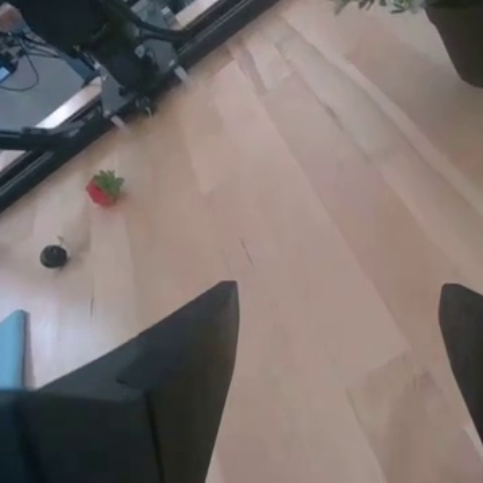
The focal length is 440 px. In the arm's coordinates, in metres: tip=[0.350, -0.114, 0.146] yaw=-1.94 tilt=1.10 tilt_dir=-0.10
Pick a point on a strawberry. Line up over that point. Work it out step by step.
Strawberry: at (103, 189)
Going straight down, the gripper lands at: (462, 451)
Offset right in the picture ≈ -0.312 m
Offset up in the picture ≈ 0.289 m
Picture right, in the arm's axes = (cos(yaw), sin(yaw)) = (cos(-1.94), sin(-1.94)) = (-0.361, -0.933)
Picture up, in the arm's axes = (-sin(yaw), cos(yaw)) = (0.933, -0.361)
Move = offset right × picture right + offset up × picture up = -0.312 × (-0.361, -0.933) + 0.289 × (0.933, -0.361) = (0.382, 0.187) m
New position = tip + move = (0.350, -0.114) + (0.382, 0.187) = (0.732, 0.073) m
Length of the move = √(0.382² + 0.187²) = 0.425 m
Lined up to begin with (within 0.02 m)? 0.425 ≥ 0.02, so no
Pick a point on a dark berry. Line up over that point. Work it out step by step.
Dark berry: at (54, 255)
Going straight down, the gripper lands at: (462, 451)
Offset right in the picture ≈ -0.368 m
Offset up in the picture ≈ 0.222 m
Picture right, in the arm's axes = (cos(yaw), sin(yaw)) = (cos(-1.94), sin(-1.94)) = (-0.361, -0.933)
Picture up, in the arm's axes = (-sin(yaw), cos(yaw)) = (0.933, -0.361)
Move = offset right × picture right + offset up × picture up = -0.368 × (-0.361, -0.933) + 0.222 × (0.933, -0.361) = (0.340, 0.263) m
New position = tip + move = (0.350, -0.114) + (0.340, 0.263) = (0.690, 0.149) m
Length of the move = √(0.340² + 0.263²) = 0.430 m
Lined up to begin with (within 0.02 m)? 0.430 ≥ 0.02, so no
